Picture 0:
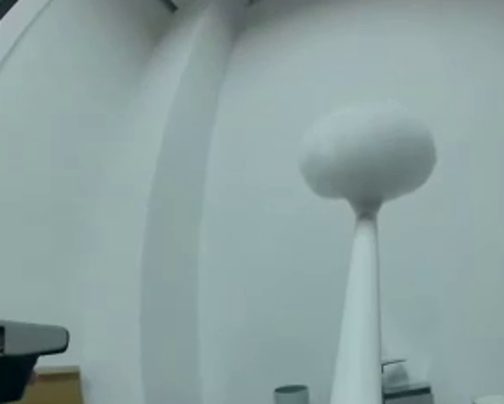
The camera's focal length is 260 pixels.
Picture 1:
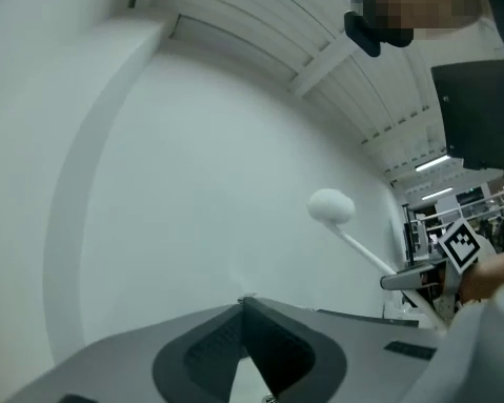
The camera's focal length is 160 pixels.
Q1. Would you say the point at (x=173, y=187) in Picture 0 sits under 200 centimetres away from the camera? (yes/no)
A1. Yes

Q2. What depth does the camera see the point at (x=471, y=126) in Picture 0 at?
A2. 57.0 centimetres

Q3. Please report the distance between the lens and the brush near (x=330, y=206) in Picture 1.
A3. 32.7 centimetres

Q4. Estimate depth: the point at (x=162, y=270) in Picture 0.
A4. 78.9 centimetres

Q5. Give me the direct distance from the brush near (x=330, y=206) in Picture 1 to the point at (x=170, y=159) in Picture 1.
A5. 60.0 centimetres

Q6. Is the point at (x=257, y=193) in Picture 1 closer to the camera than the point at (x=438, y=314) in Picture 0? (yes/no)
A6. No

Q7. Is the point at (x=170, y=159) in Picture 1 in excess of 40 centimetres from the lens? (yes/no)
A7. Yes

